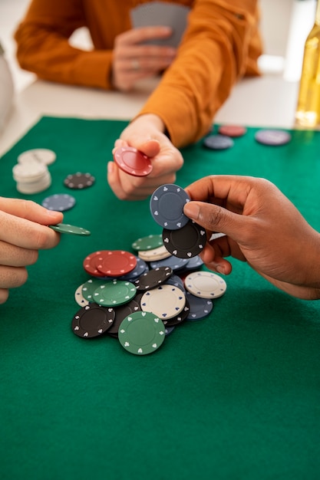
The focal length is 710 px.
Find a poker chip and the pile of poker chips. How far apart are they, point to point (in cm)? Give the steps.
Poker chip: pixel (141, 333), depth ≈ 59.0 cm
Pile of poker chips: pixel (142, 294), depth ≈ 63.1 cm
Gap across the image ≈ 2.9 cm
Depth gap = 63.1 − 59.0 = 4.1 cm
Distance = √(gap across the image² + depth gap²) = √(2.9² + 4.1²) = 5.0 cm
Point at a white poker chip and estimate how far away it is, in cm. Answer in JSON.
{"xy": [163, 301], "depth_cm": 61.7}
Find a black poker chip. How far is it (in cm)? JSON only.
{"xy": [92, 320], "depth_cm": 60.6}
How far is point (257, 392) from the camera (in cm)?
54.9
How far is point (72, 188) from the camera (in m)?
0.795
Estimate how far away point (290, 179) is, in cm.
79.2
